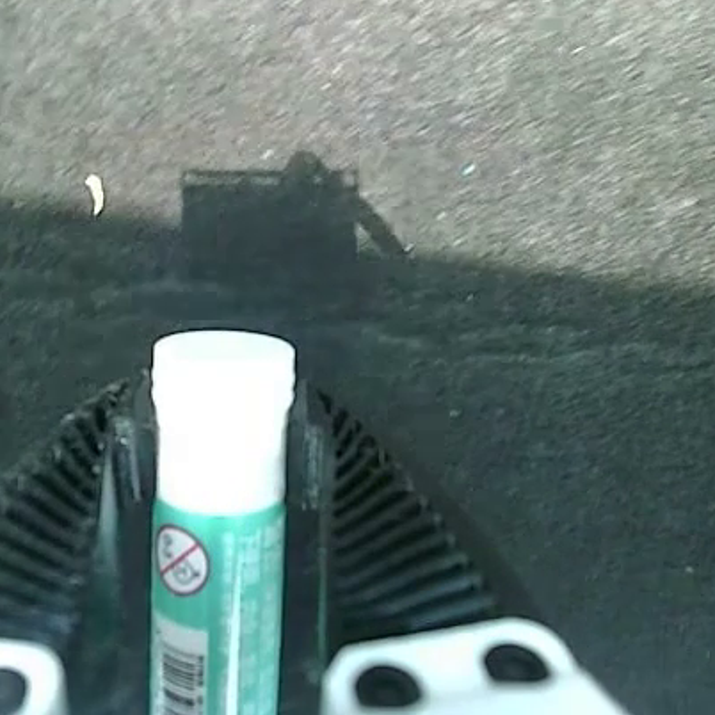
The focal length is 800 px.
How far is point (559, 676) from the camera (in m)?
0.074
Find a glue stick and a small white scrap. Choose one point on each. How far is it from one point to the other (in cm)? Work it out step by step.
Glue stick: pixel (223, 385), depth ~ 11.6 cm
Small white scrap: pixel (93, 180), depth ~ 17.5 cm
Difference in the image plane ~ 4.9 cm
Depth difference = 17.5 - 11.6 = 5.9 cm
Straight-line distance = sqrt(difference in the image plane**2 + depth difference**2) = sqrt(4.9**2 + 5.9**2) = 7.7 cm
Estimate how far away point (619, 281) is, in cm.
18.2
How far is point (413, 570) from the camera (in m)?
0.092
